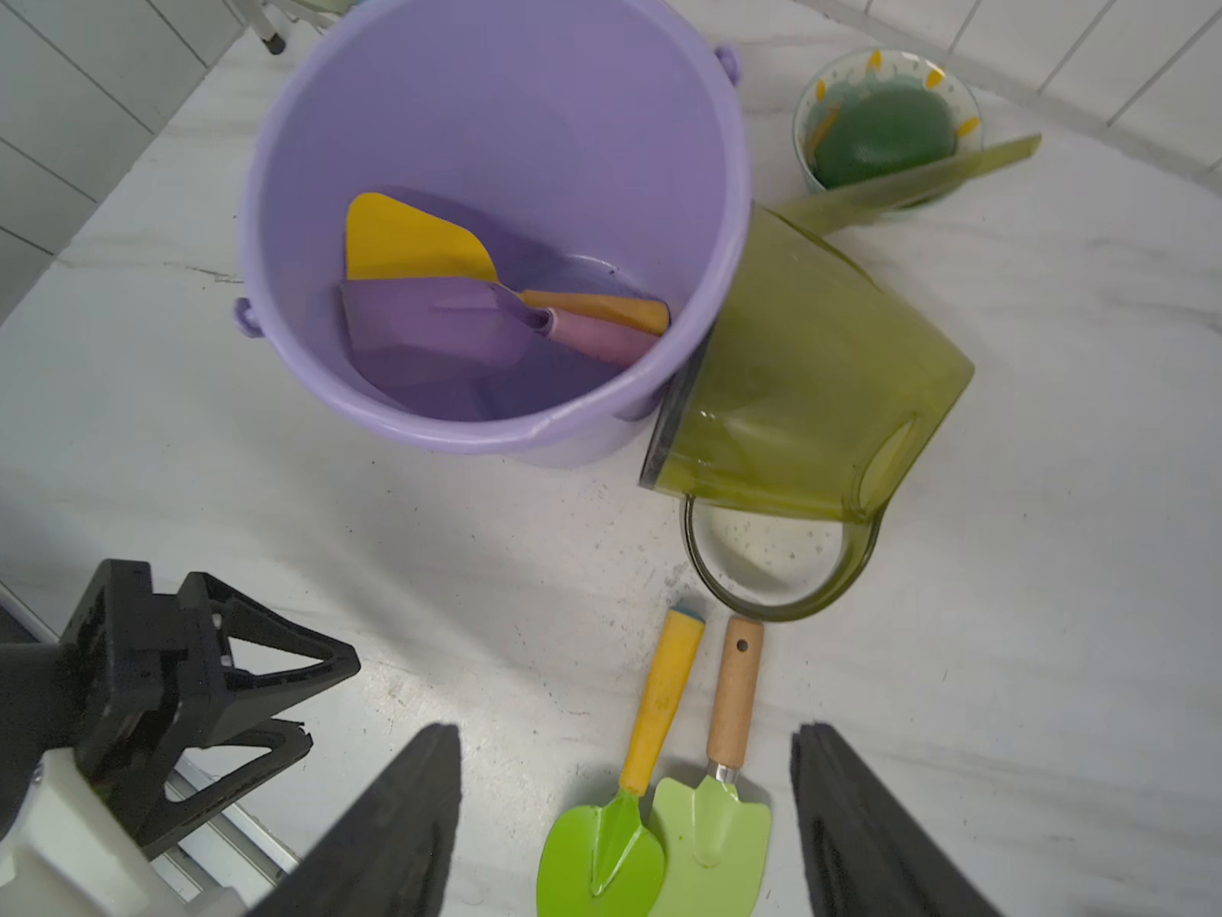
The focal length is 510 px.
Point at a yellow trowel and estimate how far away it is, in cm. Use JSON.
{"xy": [405, 238], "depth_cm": 27.9}
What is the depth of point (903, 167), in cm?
33.1
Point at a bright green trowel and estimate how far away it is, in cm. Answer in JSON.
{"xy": [661, 700], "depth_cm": 31.0}
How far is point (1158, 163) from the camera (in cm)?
39.7
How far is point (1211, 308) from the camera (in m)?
0.367
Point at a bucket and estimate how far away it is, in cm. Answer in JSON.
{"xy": [550, 104], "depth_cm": 28.2}
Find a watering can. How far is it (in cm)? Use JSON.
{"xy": [812, 380], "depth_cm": 26.9}
